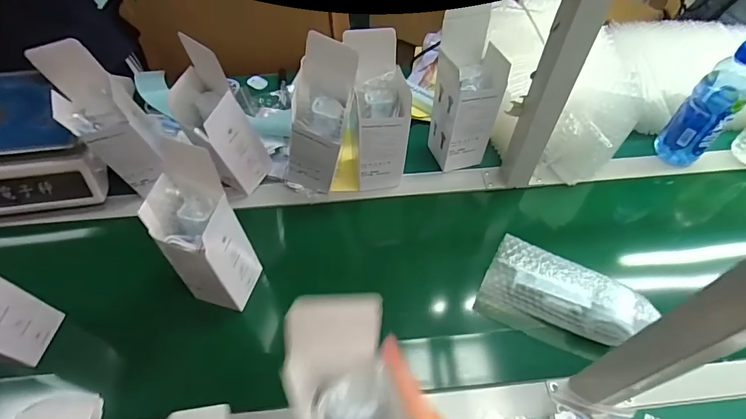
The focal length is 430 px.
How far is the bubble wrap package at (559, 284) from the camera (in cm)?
57.0
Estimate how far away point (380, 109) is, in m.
0.585
